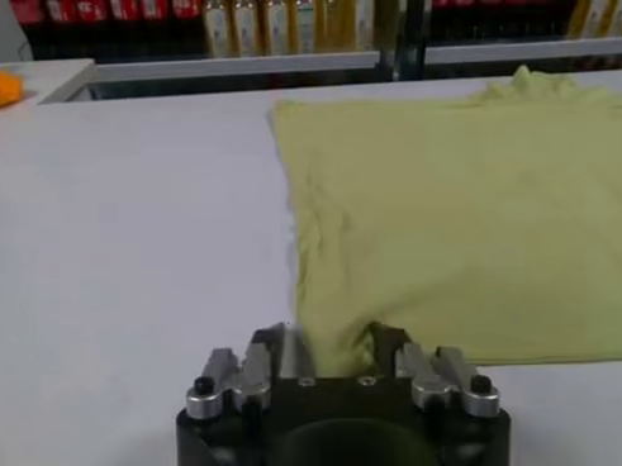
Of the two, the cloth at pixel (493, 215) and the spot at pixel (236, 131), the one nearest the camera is the cloth at pixel (493, 215).
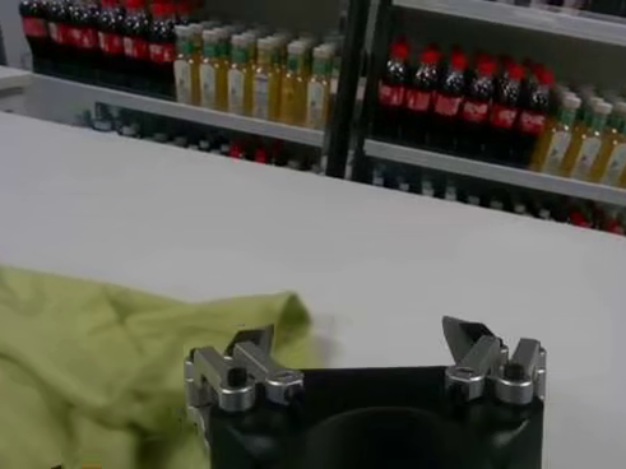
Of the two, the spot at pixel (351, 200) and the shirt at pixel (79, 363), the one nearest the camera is the shirt at pixel (79, 363).
